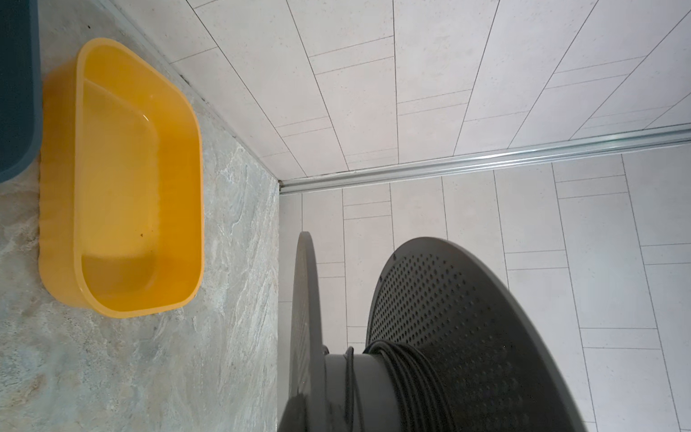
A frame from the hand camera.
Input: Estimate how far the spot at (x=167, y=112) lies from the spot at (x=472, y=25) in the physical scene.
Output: 43.4 centimetres.
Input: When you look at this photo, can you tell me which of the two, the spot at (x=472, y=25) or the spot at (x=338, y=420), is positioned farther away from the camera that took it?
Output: The spot at (x=472, y=25).
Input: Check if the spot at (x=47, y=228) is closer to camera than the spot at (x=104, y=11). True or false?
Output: True.
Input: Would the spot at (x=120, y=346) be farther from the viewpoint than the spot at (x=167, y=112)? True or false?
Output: False.
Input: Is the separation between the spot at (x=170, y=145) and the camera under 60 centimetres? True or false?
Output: True.
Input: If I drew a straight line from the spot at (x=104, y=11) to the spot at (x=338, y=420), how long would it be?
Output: 47.1 centimetres.
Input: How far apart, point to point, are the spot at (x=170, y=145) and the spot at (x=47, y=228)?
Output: 18.8 centimetres.
